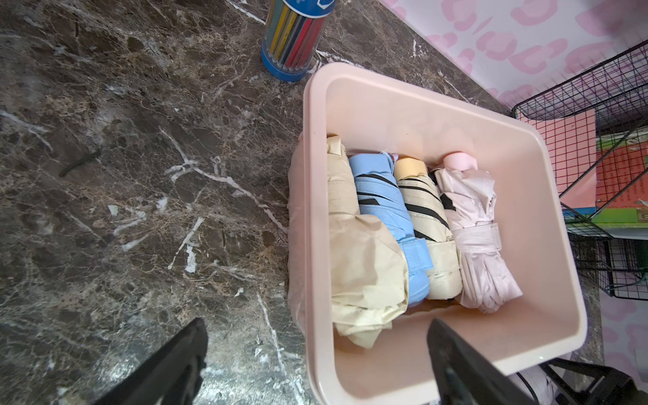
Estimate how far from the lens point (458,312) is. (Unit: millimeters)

268 mm.

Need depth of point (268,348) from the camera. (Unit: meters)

0.244 m.

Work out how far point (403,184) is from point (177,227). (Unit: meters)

0.256 m.

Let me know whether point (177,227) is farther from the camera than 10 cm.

Yes.

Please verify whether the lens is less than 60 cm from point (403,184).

Yes.

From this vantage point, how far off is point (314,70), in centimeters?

33.8 cm.

